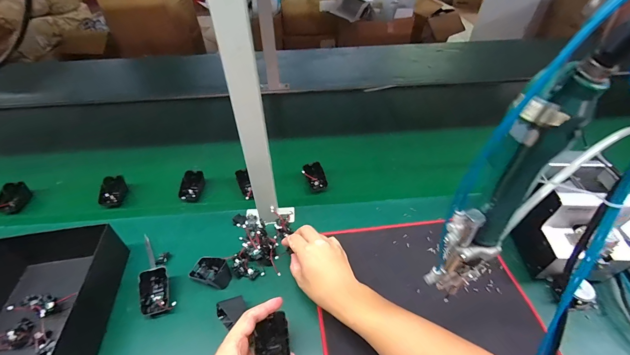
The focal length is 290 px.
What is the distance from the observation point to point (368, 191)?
665 millimetres

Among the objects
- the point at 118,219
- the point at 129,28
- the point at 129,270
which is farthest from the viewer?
the point at 129,28

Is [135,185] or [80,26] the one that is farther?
[80,26]

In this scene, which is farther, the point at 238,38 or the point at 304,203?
the point at 304,203

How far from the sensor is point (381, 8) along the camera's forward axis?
1.678 metres

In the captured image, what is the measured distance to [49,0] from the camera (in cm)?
170.0

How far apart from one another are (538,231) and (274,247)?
452mm

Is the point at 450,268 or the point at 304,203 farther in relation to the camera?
the point at 304,203

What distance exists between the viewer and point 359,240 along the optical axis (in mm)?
548

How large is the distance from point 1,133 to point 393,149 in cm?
195.7

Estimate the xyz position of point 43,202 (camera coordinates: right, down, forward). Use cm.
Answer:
(-59.0, 5.5, 63.8)

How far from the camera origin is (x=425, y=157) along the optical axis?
2.209 ft

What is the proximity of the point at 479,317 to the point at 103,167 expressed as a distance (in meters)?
0.841

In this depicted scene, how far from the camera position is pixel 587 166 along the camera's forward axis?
49.7 centimetres

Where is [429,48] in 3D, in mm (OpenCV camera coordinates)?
(449, -506, 1151)

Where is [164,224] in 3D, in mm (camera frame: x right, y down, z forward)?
(-311, 96, 605)

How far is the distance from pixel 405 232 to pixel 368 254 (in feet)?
0.292

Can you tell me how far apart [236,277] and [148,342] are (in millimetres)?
157

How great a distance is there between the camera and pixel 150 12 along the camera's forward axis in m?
1.384

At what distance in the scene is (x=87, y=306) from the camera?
42.9 centimetres

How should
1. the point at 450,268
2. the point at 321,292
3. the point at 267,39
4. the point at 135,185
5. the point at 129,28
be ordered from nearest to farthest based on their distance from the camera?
the point at 450,268 → the point at 321,292 → the point at 135,185 → the point at 267,39 → the point at 129,28

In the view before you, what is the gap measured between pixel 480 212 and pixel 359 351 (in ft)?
0.926

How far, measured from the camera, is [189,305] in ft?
1.625
